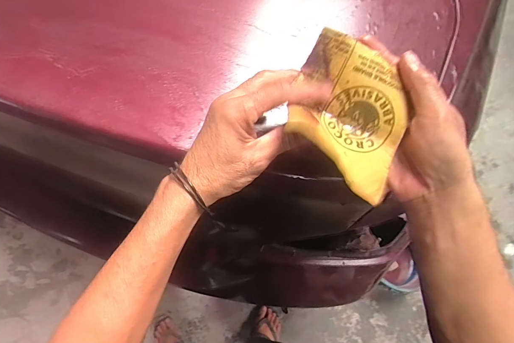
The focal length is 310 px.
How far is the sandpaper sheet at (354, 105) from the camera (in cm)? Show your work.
Opposite edges: (325, 27), (376, 205)
Real span ~ 17.0 cm
Apparent span = sqrt((376 - 325)**2 + (205 - 27)**2) = 185 px
Depth = focal length * real span / apparent span = 310 * 17.0 / 185 = 28.5 cm
